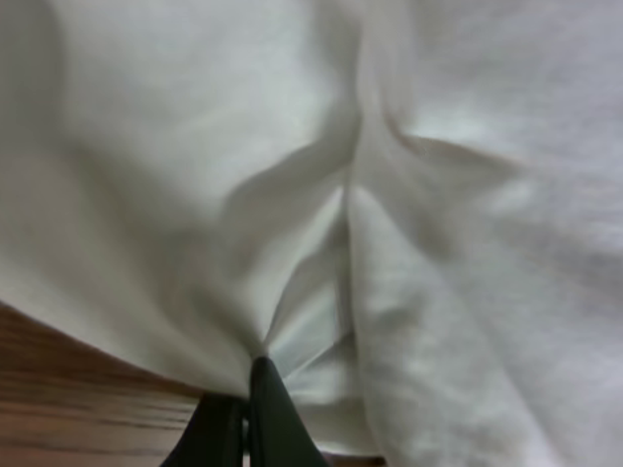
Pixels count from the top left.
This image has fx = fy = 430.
Prompt: Are my finger tips less than 0.03 meters off from the white fabric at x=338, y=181? (yes/no)
Response: no

